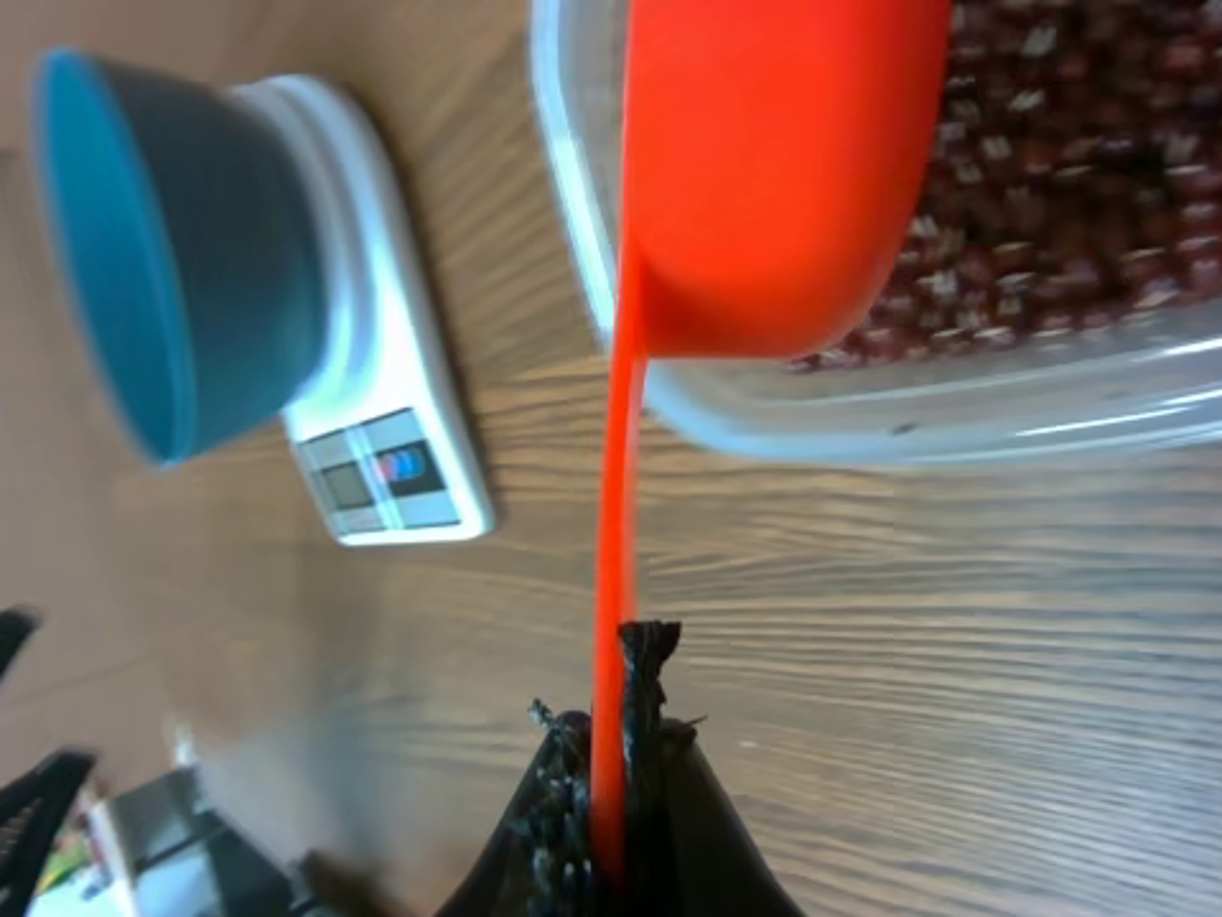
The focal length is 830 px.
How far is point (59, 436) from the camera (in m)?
0.992
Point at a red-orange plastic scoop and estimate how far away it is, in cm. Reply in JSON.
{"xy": [782, 87], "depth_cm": 8.9}
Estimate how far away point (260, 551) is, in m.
0.622
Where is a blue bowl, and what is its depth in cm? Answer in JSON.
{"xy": [182, 225], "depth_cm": 28.0}
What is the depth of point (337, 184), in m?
0.330
